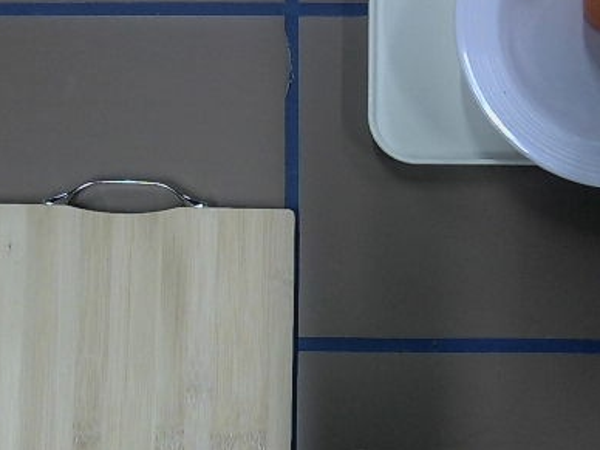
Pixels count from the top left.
Operator: Taking 400 millimetres as the threshold, is pixel x=109, y=348 beyond it from the camera?
Options: No | Yes
Robot: Yes
Operator: How far from the camera would you say pixel x=546, y=175 is?
Options: 4465 millimetres | 2172 millimetres | 1057 millimetres | 514 millimetres
Robot: 514 millimetres
Operator: What is the Euclidean distance between pixel x=490, y=373 and pixel x=115, y=47?
Options: 350 millimetres | 1395 millimetres | 555 millimetres | 880 millimetres
Robot: 350 millimetres
